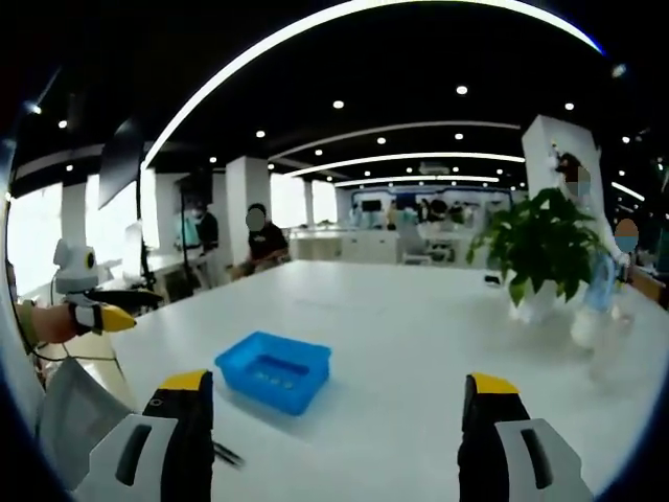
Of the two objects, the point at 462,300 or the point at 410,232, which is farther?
the point at 410,232

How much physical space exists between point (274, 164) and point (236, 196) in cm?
145.2

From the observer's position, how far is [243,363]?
36.1 centimetres

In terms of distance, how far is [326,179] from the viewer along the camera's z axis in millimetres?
5513

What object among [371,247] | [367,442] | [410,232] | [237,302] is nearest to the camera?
[367,442]

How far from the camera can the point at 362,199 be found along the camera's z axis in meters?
5.47

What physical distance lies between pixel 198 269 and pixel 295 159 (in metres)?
3.78

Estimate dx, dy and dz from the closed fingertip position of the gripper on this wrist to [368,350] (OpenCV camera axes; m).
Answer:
(0.059, 0.103, 0.295)

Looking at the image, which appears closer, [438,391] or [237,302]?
[438,391]

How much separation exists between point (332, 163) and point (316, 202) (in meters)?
1.08

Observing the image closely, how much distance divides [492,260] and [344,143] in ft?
14.49

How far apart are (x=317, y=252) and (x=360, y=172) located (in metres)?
2.96

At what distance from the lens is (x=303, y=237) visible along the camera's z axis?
3.50 meters

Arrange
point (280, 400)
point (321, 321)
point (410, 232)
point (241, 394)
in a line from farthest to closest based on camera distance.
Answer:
point (410, 232), point (321, 321), point (241, 394), point (280, 400)

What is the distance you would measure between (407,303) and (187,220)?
6.235 feet

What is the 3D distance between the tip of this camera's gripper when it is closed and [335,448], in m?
0.18

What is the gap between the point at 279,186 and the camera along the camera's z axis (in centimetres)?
508.8

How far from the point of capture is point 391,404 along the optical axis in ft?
0.90

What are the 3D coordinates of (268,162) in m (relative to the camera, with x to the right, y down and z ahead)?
(-1.469, -2.264, 4.184)

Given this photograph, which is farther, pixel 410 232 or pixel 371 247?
pixel 371 247

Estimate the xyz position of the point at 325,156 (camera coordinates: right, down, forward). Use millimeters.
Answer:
(-269, -2655, 4758)

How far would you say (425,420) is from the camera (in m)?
0.23

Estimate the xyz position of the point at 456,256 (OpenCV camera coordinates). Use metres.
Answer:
(1.466, -0.147, 2.444)

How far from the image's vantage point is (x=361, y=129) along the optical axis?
3256 millimetres

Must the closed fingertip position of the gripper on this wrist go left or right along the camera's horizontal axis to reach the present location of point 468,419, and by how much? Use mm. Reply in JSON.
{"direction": "right", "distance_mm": 52}

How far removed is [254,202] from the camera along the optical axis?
397.3cm

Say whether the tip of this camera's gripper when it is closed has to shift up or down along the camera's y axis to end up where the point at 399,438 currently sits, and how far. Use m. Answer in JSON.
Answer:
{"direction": "down", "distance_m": 0.151}
